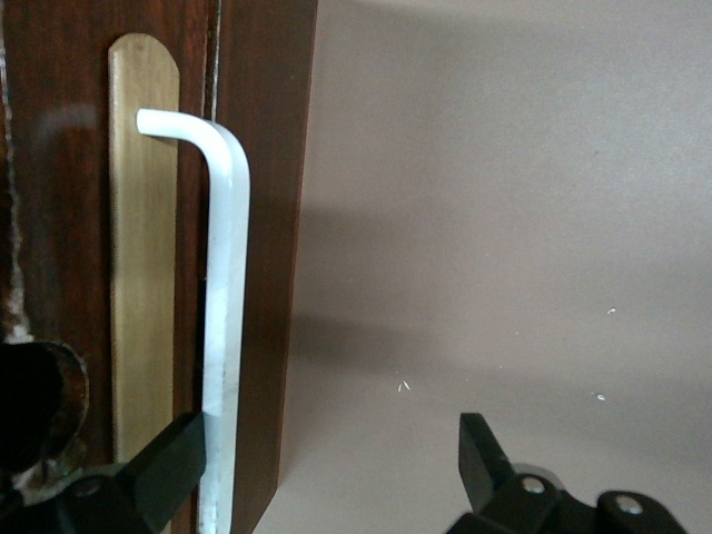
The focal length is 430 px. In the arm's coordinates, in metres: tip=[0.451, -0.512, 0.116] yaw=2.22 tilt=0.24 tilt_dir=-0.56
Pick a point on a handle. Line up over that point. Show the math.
Handle: pixel (225, 306)
Where the gripper would land: (385, 334)
Error right in the image ≈ -0.024 m
Error up in the image ≈ 0.056 m
Image right, in the arm's axes = (cos(yaw), sin(yaw)) = (cos(2.22), sin(2.22)) = (-0.605, 0.797)
Image up, in the arm's axes = (-sin(yaw), cos(yaw)) = (-0.797, -0.605)
Move = error right · image right + error up · image up = -0.024 · (-0.605, 0.797) + 0.056 · (-0.797, -0.605) = (-0.030, -0.053) m
New position = tip + move = (0.451, -0.512) + (-0.030, -0.053) = (0.421, -0.565) m
Length of the move = √((-0.030)² + (-0.053)²) = 0.061 m
Lined up before moving (within 0.02 m)? 0.061 ≥ 0.02, so no
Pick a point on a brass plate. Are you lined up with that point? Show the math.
Brass plate: pixel (145, 245)
Where the gripper would land: (385, 334)
Error right in the image ≈ -0.052 m
Error up in the image ≈ 0.075 m
Image right, in the arm's axes = (cos(yaw), sin(yaw)) = (cos(2.22), sin(2.22)) = (-0.605, 0.797)
Image up, in the arm's axes = (-sin(yaw), cos(yaw)) = (-0.797, -0.605)
Move = error right · image right + error up · image up = -0.052 · (-0.605, 0.797) + 0.075 · (-0.797, -0.605) = (-0.028, -0.087) m
New position = tip + move = (0.451, -0.512) + (-0.028, -0.087) = (0.423, -0.599) m
Length of the move = √((-0.028)² + (-0.087)²) = 0.091 m
Lined up (within 0.02 m)? 0.091 ≥ 0.02, so no
